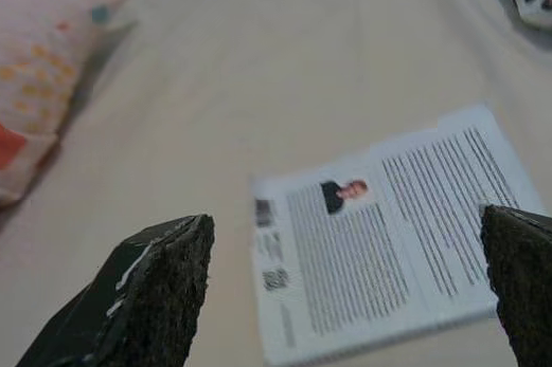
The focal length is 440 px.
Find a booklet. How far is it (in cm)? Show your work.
Location: (369, 259)
Edges: (254, 274), (537, 195)
Apparent span = sqrt((537 - 254)^2 + (274 - 195)^2) = 294 px
True span: about 19.4 cm
Distance from the camera = focal length * true span / apparent span = 440 * 19.4 / 294 = 29.0 cm
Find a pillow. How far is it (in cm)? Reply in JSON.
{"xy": [32, 30], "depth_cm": 48.1}
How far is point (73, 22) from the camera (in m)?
0.53
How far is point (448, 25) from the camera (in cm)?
48.3
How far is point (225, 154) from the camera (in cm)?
41.5
